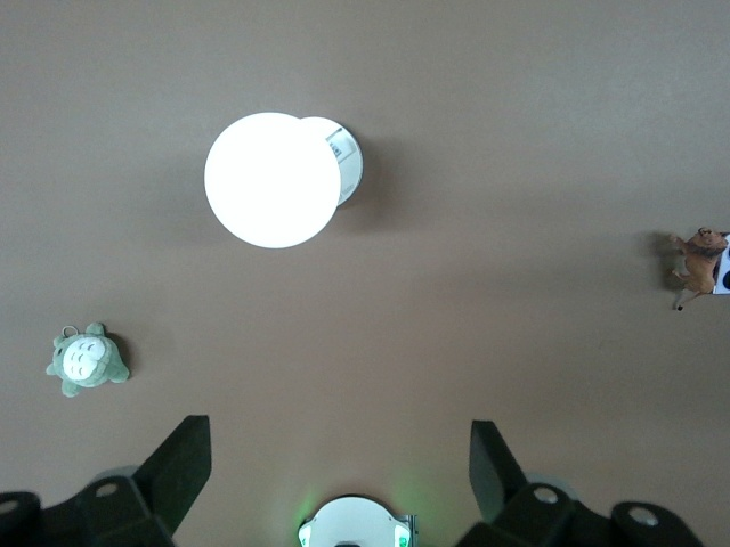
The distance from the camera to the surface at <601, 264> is 61.5 cm.
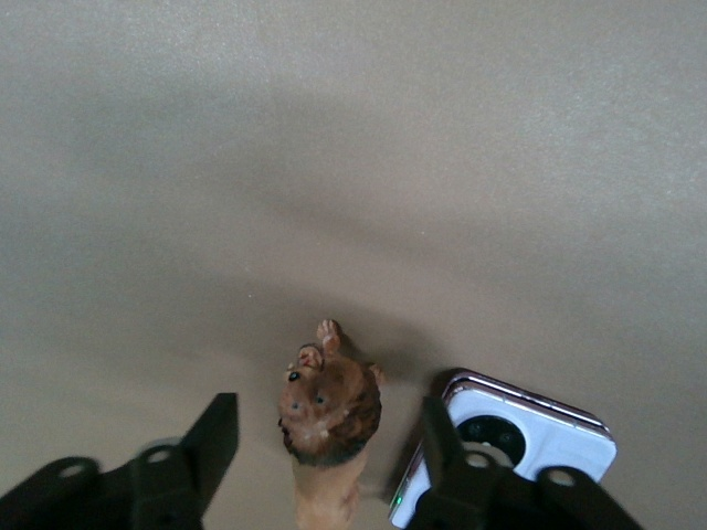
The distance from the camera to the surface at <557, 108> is 15.2 cm.
